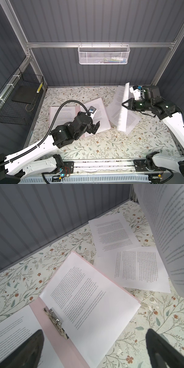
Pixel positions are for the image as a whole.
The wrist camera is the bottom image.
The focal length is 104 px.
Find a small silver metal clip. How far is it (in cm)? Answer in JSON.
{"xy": [55, 322], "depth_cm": 35.5}
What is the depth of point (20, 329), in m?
0.34
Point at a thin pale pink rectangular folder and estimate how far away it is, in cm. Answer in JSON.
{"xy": [42, 318], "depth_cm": 36.9}
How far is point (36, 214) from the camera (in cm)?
49.2
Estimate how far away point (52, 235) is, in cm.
59.8
